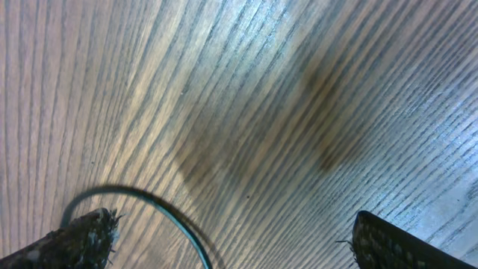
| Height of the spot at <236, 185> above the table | 0.0 cm |
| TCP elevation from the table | 4.1 cm |
